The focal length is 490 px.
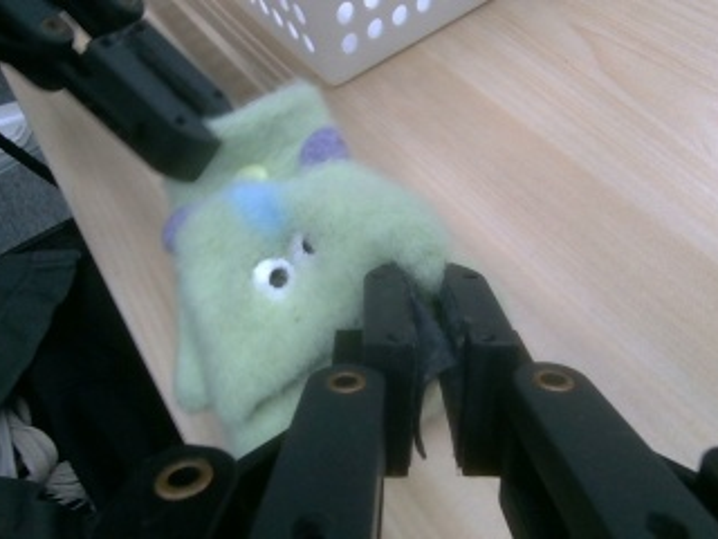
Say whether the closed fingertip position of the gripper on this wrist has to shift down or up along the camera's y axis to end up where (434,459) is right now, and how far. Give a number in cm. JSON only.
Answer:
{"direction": "down", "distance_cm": 5.4}

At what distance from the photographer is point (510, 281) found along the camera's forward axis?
7.21 inches

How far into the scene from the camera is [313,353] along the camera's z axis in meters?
0.094

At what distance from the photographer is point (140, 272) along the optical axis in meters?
0.210

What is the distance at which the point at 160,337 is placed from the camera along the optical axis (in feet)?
0.633

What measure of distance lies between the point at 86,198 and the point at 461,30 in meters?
0.209

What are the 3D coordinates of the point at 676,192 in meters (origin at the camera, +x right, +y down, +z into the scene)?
(0.129, -0.031, 0.192)

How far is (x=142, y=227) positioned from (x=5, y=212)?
115.3 centimetres

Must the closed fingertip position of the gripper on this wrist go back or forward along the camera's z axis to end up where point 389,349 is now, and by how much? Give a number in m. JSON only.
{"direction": "back", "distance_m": 0.041}

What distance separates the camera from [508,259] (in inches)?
7.40

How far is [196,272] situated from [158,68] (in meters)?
0.065

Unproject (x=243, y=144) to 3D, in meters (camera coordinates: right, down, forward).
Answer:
(-0.034, -0.037, 0.146)

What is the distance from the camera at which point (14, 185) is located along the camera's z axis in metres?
1.164

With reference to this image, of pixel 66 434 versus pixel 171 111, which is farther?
pixel 66 434

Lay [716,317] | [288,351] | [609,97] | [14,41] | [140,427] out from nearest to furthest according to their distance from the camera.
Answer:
[288,351]
[14,41]
[716,317]
[609,97]
[140,427]

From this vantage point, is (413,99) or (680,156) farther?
(413,99)

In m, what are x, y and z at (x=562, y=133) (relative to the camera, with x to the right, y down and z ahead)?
(0.091, -0.061, 0.215)

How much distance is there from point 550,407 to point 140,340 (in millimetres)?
172

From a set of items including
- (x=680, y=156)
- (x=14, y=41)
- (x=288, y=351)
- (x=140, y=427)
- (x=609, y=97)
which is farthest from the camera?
(x=140, y=427)

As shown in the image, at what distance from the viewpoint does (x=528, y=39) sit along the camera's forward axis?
24.9 centimetres

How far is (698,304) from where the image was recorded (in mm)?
168

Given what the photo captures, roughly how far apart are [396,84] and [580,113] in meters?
0.089

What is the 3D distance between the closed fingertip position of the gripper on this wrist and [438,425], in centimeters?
6.6

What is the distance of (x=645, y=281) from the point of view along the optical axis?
0.175 meters

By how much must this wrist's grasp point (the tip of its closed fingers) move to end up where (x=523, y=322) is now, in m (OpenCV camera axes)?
(0.047, 0.013, 0.062)

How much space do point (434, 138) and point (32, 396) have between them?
0.263 m

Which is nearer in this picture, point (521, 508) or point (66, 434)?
point (521, 508)
